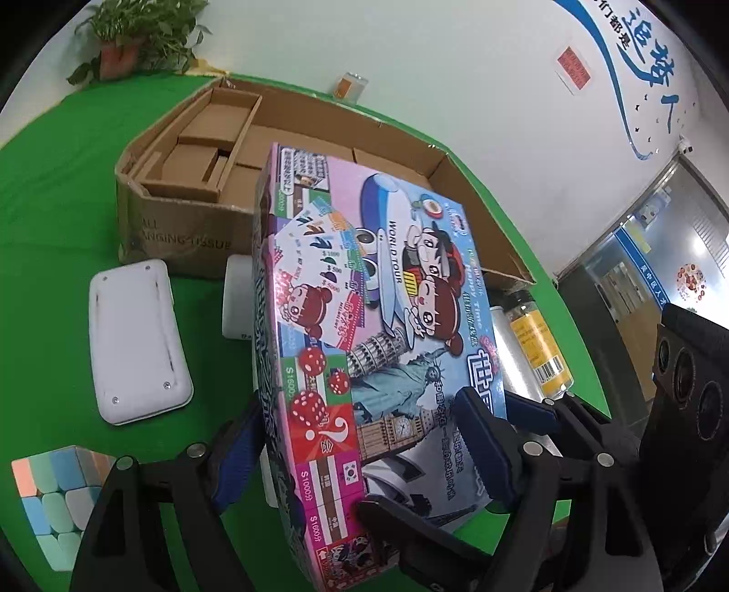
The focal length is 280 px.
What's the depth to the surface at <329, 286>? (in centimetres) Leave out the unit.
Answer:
10.2
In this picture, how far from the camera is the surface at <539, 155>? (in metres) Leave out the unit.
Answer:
1.233
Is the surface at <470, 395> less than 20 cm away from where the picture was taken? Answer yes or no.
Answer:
Yes
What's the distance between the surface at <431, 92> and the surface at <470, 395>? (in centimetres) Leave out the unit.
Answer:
128.0
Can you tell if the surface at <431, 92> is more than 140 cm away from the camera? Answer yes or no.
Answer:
No
